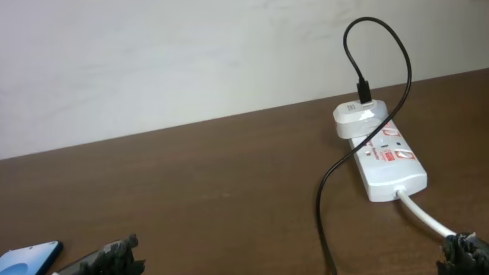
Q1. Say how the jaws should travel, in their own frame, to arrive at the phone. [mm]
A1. 303 to the left; 205 down; 195 forward

